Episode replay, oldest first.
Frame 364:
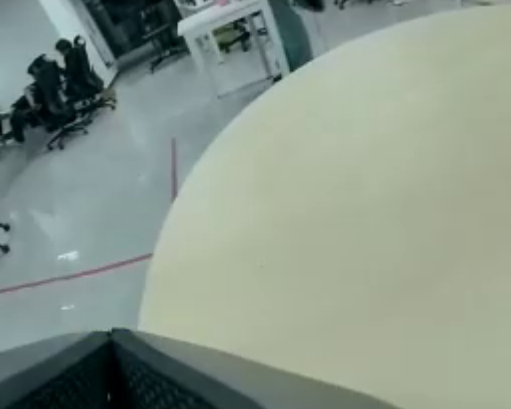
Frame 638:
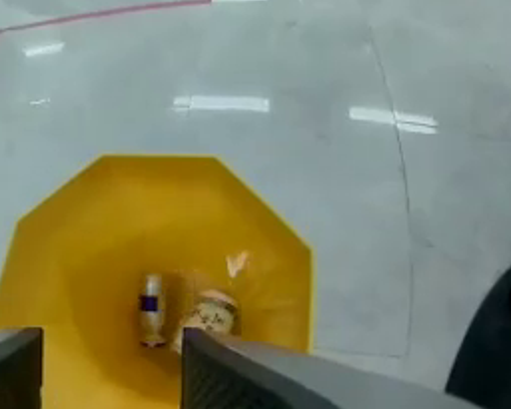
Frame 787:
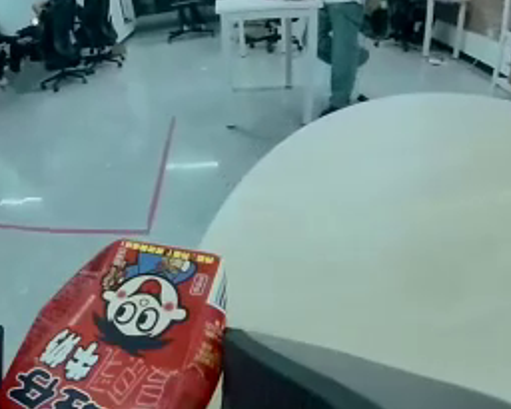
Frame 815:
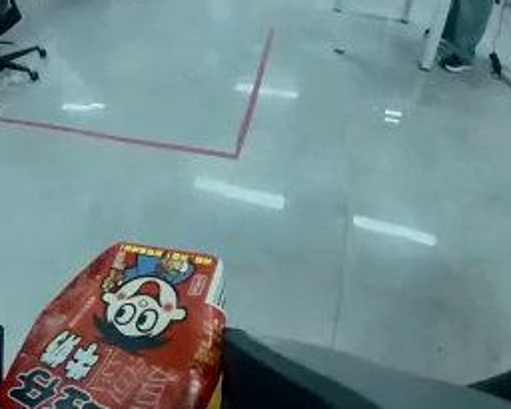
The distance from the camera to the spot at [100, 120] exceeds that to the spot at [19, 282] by 1.7 ft.
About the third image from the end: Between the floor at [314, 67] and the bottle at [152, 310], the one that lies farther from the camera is the floor.
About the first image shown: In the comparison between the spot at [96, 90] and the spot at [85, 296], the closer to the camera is the spot at [85, 296].
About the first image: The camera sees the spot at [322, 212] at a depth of 1.0 ft.
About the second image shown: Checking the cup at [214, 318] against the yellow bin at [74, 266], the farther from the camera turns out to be the cup.
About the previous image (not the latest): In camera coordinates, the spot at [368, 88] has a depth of 8.8 ft.
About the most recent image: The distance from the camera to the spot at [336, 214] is 3.4 ft.
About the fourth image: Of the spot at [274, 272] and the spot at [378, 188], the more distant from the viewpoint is the spot at [378, 188].
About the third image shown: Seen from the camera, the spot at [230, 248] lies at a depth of 0.9 ft.
